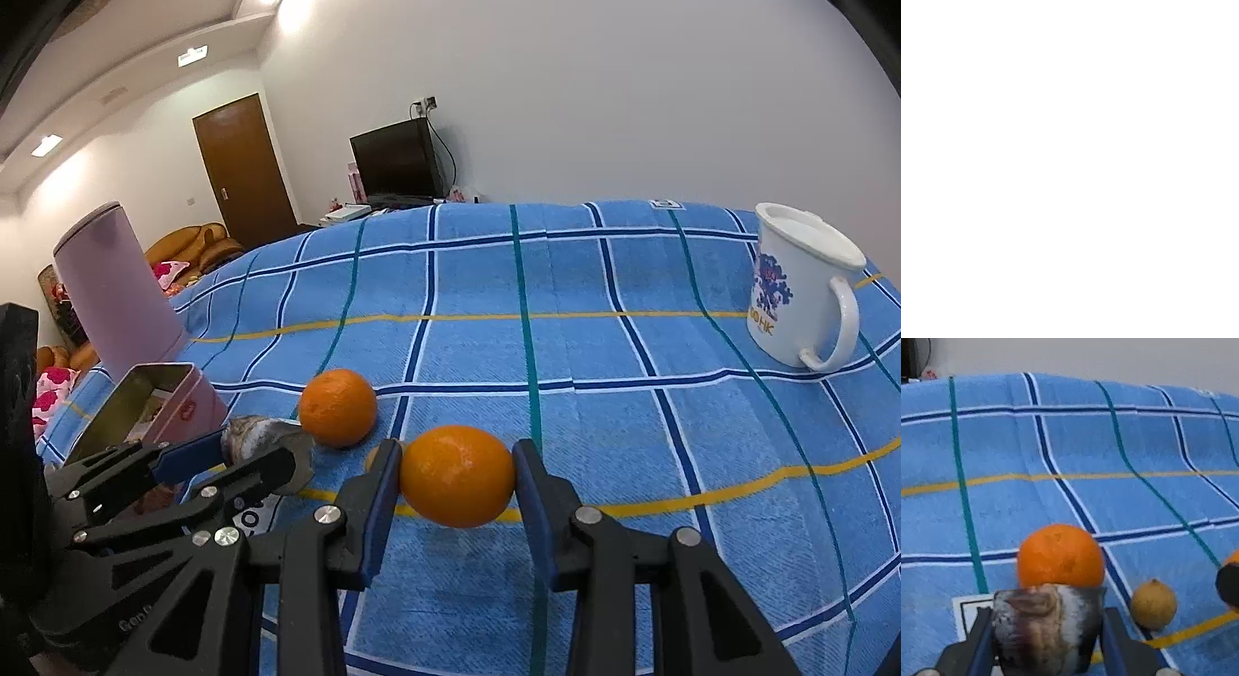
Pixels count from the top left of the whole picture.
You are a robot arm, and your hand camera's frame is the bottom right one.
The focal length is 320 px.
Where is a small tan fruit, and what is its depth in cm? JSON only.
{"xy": [1154, 604], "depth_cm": 15.3}
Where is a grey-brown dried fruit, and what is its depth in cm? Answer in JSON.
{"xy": [1044, 631], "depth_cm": 10.7}
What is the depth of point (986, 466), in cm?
26.1
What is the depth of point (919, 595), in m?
0.167
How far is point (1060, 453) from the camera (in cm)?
28.6
